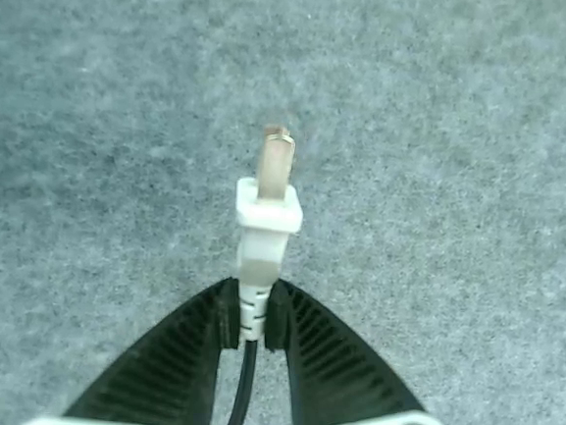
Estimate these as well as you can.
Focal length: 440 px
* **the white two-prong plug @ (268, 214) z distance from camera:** 10.2cm
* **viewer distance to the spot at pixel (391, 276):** 17.7cm
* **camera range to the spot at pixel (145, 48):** 15.4cm
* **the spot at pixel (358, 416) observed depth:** 8.1cm
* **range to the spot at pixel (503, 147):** 17.5cm
